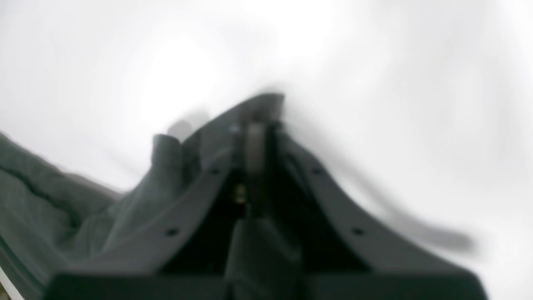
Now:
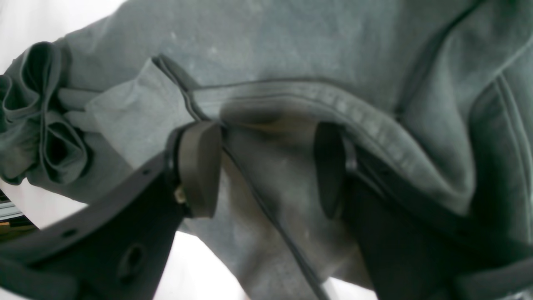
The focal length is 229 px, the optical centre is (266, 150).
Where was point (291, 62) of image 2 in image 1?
out of view
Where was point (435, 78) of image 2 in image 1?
out of view
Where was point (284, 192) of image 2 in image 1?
out of view
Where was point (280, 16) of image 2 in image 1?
out of view
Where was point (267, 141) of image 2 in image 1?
out of view
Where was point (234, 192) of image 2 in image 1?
out of view
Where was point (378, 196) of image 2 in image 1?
on the gripper
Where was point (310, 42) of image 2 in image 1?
out of view
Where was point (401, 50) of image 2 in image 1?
out of view
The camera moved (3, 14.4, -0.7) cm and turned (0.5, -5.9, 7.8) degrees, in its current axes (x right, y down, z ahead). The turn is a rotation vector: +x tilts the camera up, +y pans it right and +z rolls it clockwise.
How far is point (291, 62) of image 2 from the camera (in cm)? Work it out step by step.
Match in image 1: out of view, so can't triangulate
Depth by eye ≈ 10.5 cm
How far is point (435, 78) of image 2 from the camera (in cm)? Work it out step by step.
Match in image 1: out of view, so can't triangulate
Depth by eye ≈ 8.2 cm
